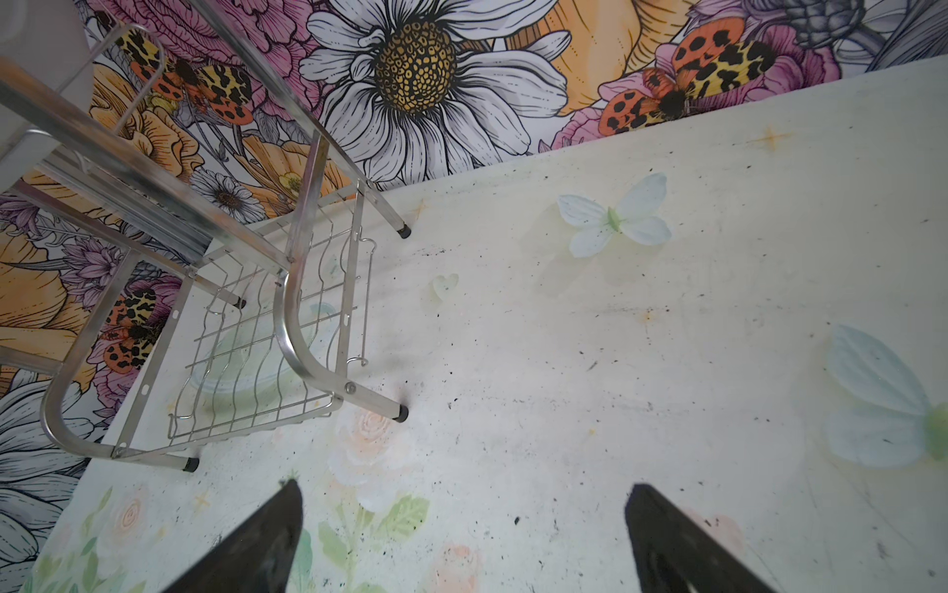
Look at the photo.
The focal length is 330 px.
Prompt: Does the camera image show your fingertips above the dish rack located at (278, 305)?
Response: No

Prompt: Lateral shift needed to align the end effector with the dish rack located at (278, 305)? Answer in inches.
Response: Left: 5.1 inches

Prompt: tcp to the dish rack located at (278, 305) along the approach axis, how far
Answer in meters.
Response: About 0.151 meters

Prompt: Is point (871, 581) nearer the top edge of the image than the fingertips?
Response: No

